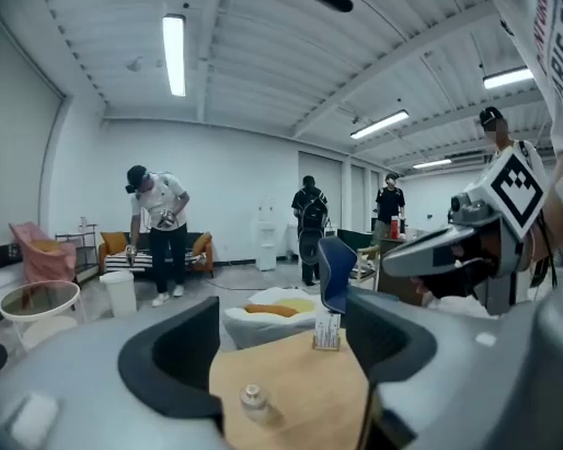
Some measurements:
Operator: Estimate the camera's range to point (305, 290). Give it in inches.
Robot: 82.4 inches.
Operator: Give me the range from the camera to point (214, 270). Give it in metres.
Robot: 2.801 metres.
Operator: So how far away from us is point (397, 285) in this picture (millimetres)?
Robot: 1330 millimetres.
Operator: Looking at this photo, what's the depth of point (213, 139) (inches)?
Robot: 114.7 inches.
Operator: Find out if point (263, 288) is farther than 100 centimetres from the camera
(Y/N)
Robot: Y.
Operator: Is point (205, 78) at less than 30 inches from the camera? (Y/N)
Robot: N.
